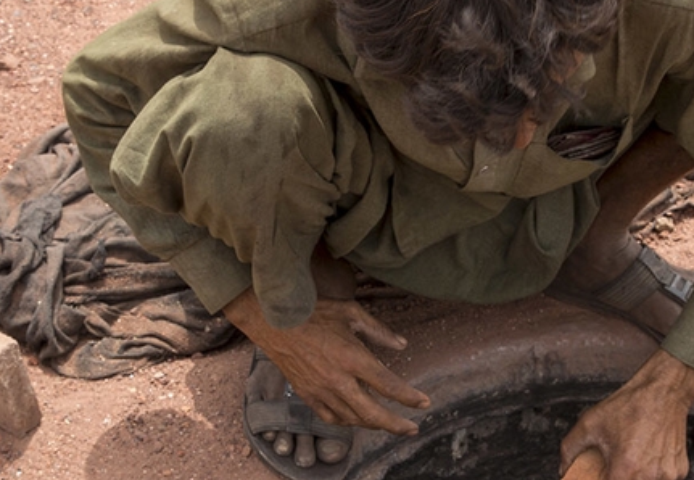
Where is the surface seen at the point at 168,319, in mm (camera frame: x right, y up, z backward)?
(-402, -179, -3117)

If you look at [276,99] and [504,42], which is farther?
[276,99]

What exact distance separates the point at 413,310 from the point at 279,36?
97 cm

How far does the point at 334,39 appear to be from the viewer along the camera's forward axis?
7.51ft

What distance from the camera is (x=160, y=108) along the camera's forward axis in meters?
2.35

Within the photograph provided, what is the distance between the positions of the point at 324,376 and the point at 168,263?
0.47m

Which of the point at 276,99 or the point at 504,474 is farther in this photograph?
the point at 504,474

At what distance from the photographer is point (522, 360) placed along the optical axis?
118 inches

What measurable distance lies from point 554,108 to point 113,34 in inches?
37.2

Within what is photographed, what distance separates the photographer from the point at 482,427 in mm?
3051

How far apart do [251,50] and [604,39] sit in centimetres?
59

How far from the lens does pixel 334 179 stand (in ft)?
8.09

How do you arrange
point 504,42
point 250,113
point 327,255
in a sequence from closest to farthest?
point 504,42 → point 250,113 → point 327,255

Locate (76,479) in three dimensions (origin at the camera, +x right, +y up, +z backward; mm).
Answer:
(-550, -486, -2804)

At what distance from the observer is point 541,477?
3235 mm

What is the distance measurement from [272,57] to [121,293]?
3.49 ft

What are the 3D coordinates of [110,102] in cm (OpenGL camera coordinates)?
(-44, 26, -260)

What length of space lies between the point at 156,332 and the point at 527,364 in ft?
2.68

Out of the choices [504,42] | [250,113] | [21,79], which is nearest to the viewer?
[504,42]

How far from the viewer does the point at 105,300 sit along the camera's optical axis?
319cm

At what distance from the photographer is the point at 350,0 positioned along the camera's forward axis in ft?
6.47

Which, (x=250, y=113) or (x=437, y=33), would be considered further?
(x=250, y=113)

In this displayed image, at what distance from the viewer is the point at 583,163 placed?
2.51 m
